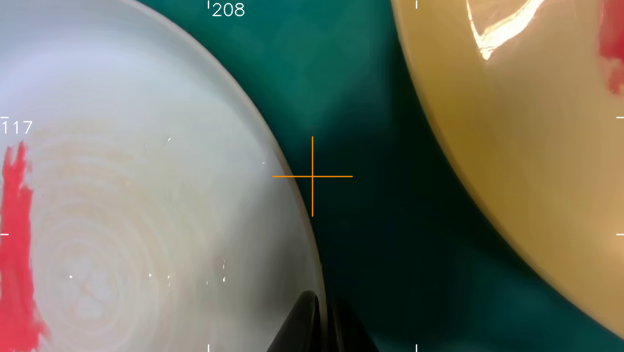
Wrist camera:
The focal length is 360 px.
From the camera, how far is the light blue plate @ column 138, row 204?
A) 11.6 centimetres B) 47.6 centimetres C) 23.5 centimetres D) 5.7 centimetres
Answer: A
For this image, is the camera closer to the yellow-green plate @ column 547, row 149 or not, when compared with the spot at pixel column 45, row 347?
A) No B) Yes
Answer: B
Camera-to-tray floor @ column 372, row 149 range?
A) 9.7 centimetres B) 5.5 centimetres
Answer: A
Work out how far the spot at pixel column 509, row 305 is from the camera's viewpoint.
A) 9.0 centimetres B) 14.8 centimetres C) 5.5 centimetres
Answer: A
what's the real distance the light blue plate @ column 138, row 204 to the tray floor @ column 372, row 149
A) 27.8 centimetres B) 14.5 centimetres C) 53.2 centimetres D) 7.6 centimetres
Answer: D
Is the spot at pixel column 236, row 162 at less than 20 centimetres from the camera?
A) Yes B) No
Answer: A
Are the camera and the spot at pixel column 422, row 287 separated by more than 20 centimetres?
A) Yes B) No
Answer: B
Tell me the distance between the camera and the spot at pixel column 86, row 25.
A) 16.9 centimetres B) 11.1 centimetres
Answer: B
